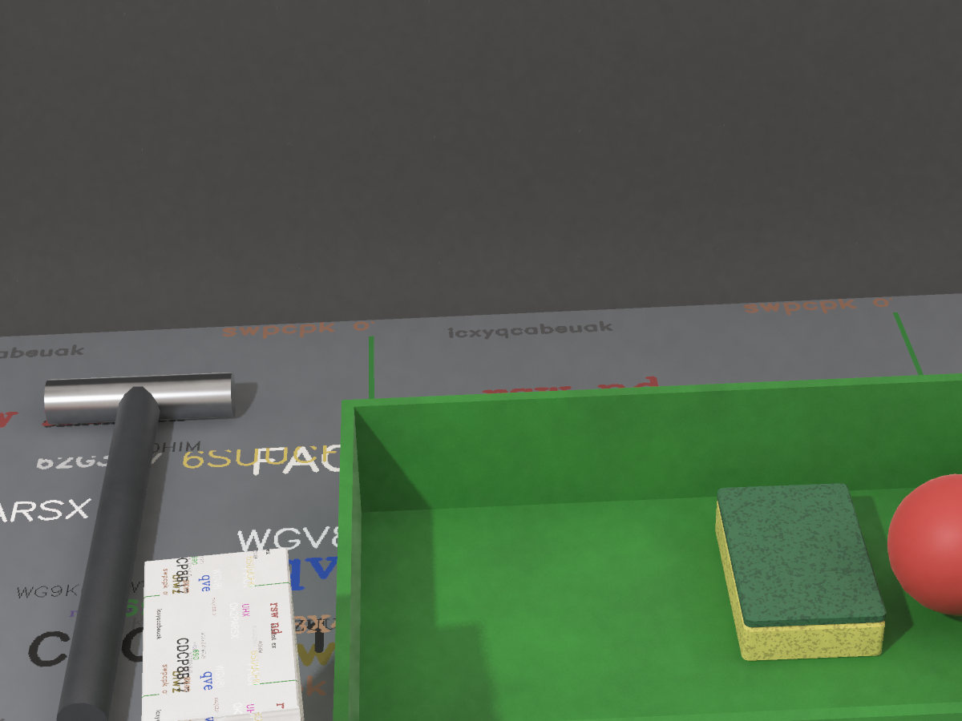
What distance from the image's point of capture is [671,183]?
4.370ft

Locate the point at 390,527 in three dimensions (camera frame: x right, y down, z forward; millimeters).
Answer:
(-50, 92, 1104)

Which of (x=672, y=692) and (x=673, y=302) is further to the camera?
(x=673, y=302)

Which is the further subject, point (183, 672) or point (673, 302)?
point (673, 302)

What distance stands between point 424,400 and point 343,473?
7.6cm

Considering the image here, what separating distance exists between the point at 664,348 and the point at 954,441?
214 millimetres

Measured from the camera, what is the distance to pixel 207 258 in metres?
1.35

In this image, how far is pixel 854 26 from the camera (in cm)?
127.5

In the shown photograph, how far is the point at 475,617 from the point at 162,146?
1.403ft

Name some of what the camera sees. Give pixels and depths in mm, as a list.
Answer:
- hammer [120,509]: 1087 mm

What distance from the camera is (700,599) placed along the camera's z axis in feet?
3.44

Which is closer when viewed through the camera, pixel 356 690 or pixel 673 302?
pixel 356 690

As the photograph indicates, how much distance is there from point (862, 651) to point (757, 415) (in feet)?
0.49

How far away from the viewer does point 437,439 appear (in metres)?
1.09

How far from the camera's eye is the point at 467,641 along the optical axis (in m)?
1.02

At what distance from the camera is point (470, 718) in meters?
0.98

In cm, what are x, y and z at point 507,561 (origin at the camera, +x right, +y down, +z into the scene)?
(1.4, 10.8, 107.7)

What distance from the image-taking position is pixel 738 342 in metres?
1.26
